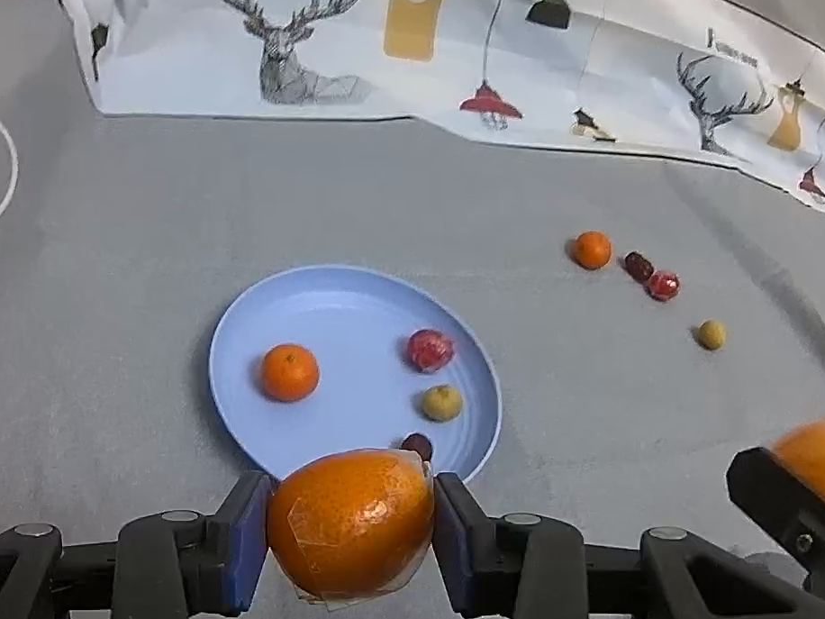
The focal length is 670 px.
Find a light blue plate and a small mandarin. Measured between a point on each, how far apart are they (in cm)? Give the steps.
Light blue plate: at (338, 309), depth ~ 49.1 cm
Small mandarin: at (291, 372), depth ~ 42.0 cm
Difference in the image plane ~ 5.0 cm
Depth difference = 49.1 - 42.0 = 7.1 cm
Total distance = sqrt(difference in the image plane**2 + depth difference**2) = sqrt(5.0**2 + 7.1**2) = 8.7 cm
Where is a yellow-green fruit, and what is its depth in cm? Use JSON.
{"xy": [711, 333], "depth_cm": 57.6}
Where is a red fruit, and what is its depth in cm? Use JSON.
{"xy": [661, 284], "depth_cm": 59.9}
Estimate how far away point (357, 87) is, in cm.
69.8
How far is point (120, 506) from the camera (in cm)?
35.5
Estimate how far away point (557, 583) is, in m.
0.081
